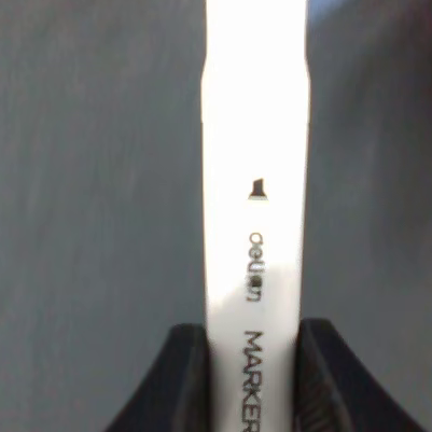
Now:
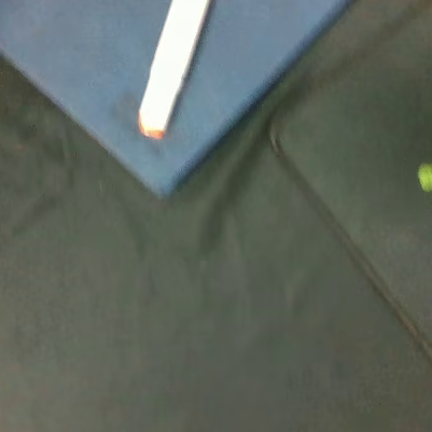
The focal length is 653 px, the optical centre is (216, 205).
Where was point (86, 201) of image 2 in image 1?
[150, 56]
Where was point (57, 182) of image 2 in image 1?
[108, 16]
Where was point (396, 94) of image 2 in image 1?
out of view
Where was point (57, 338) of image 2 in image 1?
[78, 243]
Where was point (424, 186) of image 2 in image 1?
out of view
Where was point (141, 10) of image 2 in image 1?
out of view
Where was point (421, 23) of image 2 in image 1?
out of view
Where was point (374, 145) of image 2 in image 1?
out of view
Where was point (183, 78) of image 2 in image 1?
out of view
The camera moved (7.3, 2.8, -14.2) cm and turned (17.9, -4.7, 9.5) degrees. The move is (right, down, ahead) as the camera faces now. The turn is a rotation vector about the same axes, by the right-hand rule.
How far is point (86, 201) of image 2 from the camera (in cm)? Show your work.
Match in image 1: (150, 56)
Lens distortion: small
Without the rotation = (150, 56) rotated by (-17.9, 4.7, -9.5) degrees = (198, 270)
Disparity in x = 198 − 86 = 112 px
Pixels from centre = 198 − 216 = -18 px
Depth = (focal length × move right − pixels from centre × move ahead) / disparity = (653 × 7.3 − (-18) × (-14.2)) / 112 = (4766.9 − 255.6) / 112 = 4511.3 / 112 = 40.3 cm
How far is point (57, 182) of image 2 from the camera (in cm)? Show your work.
Match in image 1: (108, 16)
Lens distortion: small
Without the rotation = (108, 16) rotated by (-17.9, 4.7, -9.5) degrees = (154, 240)
Disparity in x = 154 − 57 = 97 px
Pixels from centre = 154 − 216 = -62 px
Depth = (focal length × move right − pixels from centre × move ahead) / disparity = (653 × 7.3 − (-62) × (-14.2)) / 97 = (4766.9 − 880.4) / 97 = 3886.5 / 97 = 40.1 cm
